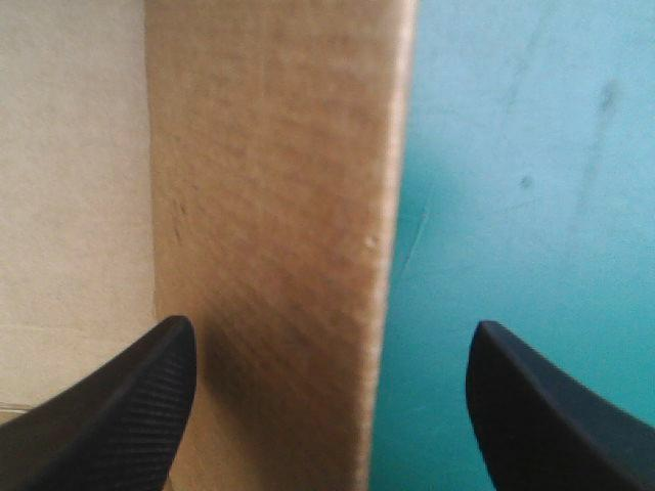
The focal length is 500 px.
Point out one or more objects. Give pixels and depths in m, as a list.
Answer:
- raised wall (277, 235): 0.095 m

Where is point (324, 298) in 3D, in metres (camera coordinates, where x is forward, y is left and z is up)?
(0.083, 0.000, -0.013)

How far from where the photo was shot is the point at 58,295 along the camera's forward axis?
18.5 centimetres

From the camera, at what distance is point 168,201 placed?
155mm

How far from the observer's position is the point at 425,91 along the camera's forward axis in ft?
0.54

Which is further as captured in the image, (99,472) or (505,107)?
(505,107)

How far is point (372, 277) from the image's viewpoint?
7.4 cm

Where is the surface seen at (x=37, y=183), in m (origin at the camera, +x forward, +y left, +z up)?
(0.174, 0.099, 0.013)

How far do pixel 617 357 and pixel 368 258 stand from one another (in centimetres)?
16.0

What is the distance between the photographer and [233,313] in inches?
4.59

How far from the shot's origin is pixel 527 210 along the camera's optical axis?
0.572ft

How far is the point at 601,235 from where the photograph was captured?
0.578ft

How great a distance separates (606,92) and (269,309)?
0.13 metres

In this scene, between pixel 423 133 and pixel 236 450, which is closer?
pixel 236 450

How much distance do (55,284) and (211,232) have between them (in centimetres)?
9.4

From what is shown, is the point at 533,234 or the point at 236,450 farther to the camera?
the point at 533,234

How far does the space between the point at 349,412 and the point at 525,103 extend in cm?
12.5

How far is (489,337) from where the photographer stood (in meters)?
0.11
